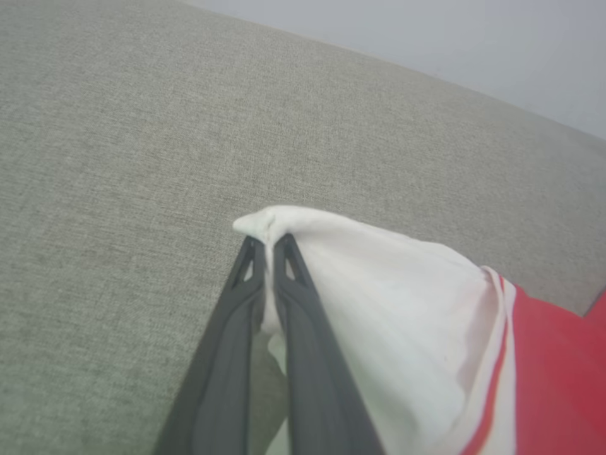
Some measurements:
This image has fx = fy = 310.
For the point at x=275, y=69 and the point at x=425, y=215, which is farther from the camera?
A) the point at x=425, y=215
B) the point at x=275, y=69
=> B) the point at x=275, y=69
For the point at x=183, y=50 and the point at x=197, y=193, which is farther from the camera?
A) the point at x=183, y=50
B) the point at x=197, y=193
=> A) the point at x=183, y=50
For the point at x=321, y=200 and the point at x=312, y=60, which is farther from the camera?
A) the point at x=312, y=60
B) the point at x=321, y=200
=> A) the point at x=312, y=60
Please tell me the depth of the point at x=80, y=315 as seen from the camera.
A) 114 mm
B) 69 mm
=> A) 114 mm
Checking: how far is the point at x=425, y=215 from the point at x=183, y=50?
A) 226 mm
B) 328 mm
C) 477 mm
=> A) 226 mm
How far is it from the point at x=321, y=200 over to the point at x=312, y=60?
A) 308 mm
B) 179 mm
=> B) 179 mm
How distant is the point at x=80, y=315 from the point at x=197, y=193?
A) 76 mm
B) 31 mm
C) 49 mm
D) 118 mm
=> A) 76 mm
